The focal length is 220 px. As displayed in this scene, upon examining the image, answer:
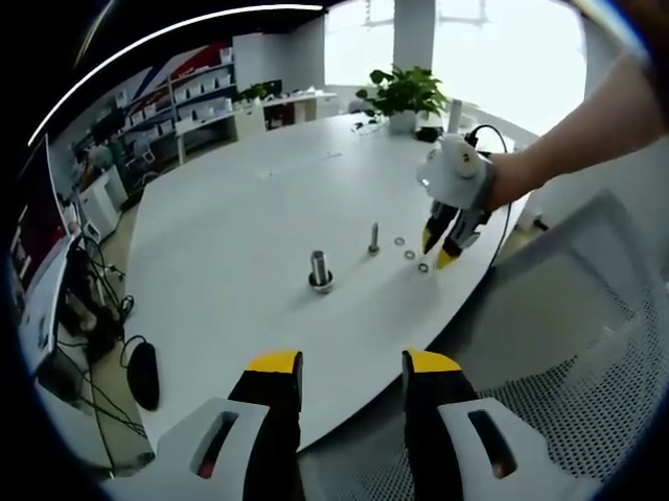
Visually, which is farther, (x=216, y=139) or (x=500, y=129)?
(x=216, y=139)

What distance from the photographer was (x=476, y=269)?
350 mm

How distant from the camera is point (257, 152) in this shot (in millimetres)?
767

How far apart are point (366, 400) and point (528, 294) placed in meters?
0.316

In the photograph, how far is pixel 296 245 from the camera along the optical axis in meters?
0.393

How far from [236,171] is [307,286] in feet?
1.836

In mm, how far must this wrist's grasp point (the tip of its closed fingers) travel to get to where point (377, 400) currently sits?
158

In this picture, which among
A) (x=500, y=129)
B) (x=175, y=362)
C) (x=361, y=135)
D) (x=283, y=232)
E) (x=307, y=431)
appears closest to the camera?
(x=307, y=431)

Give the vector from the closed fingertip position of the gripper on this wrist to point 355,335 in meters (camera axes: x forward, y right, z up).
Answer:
(0.152, 0.013, -0.054)

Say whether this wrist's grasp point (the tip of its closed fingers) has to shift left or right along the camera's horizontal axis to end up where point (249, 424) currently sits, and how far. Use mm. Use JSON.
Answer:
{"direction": "left", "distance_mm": 28}

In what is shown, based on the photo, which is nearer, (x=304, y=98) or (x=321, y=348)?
(x=321, y=348)

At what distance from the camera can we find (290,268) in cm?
35.5

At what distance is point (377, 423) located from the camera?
0.648 feet

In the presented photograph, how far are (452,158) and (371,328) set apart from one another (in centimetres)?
22.7

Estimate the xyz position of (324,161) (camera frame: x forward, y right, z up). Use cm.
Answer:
(66.3, -7.6, 30.2)

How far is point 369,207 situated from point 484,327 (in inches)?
13.16

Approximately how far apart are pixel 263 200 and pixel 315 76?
4.725 meters

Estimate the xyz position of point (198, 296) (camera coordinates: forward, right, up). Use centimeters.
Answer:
(31.0, -25.5, -7.1)

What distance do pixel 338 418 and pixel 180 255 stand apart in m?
0.434

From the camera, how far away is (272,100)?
8.907 ft

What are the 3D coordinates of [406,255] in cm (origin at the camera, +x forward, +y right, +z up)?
(37.6, 10.0, 0.0)

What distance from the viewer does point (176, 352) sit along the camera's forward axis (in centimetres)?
23.7

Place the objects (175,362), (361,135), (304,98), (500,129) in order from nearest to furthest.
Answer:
(175,362), (361,135), (500,129), (304,98)

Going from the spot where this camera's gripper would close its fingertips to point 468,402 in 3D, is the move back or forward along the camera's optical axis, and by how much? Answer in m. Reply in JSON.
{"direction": "back", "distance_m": 0.067}

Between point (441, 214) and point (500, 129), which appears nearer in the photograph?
point (441, 214)

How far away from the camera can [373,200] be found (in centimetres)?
49.6

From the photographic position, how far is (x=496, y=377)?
21.1cm
